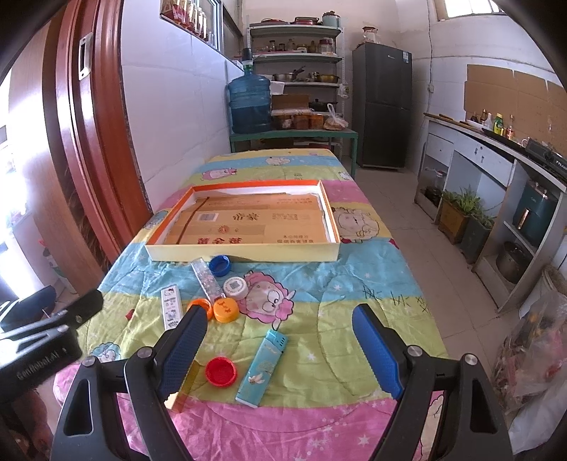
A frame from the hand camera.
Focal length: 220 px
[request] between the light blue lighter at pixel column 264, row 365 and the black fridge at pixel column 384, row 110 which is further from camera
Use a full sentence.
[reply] Between the light blue lighter at pixel column 264, row 365 and the black fridge at pixel column 384, row 110, the more distant from the lens is the black fridge.
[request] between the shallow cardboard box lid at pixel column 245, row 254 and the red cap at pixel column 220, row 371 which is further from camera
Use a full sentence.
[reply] Between the shallow cardboard box lid at pixel column 245, row 254 and the red cap at pixel column 220, row 371, the more distant from the lens is the shallow cardboard box lid.
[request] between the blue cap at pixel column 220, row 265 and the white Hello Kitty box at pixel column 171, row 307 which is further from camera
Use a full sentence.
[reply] Between the blue cap at pixel column 220, row 265 and the white Hello Kitty box at pixel column 171, row 307, the more distant from the lens is the blue cap.
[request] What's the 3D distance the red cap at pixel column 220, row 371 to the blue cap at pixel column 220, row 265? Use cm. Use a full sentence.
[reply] The blue cap at pixel column 220, row 265 lies at a distance from the red cap at pixel column 220, row 371 of about 15.6 cm.
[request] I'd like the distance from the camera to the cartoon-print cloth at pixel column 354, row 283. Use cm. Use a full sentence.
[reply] The camera is separated from the cartoon-print cloth at pixel column 354, row 283 by 27.1 cm.
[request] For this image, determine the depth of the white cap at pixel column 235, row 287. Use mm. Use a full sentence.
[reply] The camera is separated from the white cap at pixel column 235, row 287 by 259 mm.
